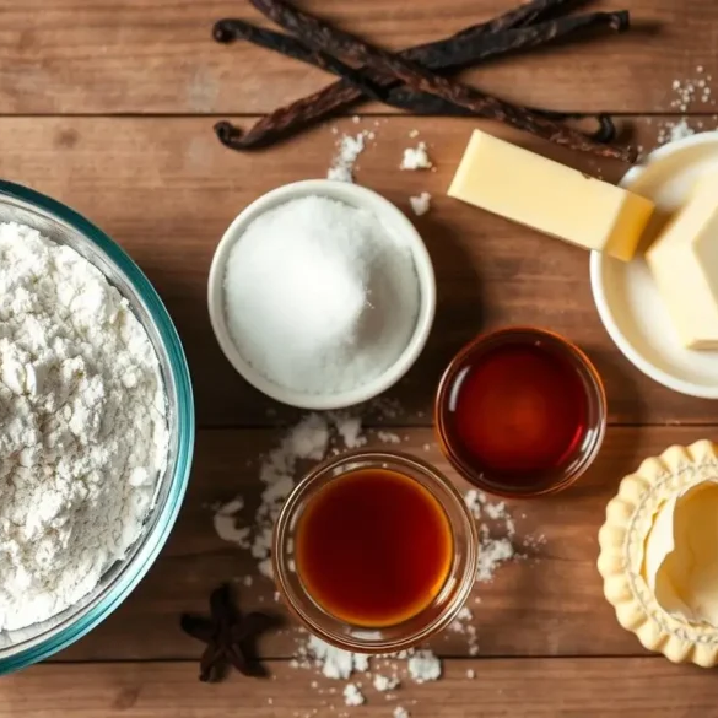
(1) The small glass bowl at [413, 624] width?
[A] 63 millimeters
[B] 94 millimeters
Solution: [A] 63 millimeters
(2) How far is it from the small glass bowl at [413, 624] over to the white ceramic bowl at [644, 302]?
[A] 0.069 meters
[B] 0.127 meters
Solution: [B] 0.127 meters
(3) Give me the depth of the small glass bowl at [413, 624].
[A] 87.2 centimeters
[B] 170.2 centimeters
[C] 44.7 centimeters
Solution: [C] 44.7 centimeters
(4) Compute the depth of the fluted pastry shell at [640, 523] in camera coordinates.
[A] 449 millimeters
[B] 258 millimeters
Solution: [A] 449 millimeters
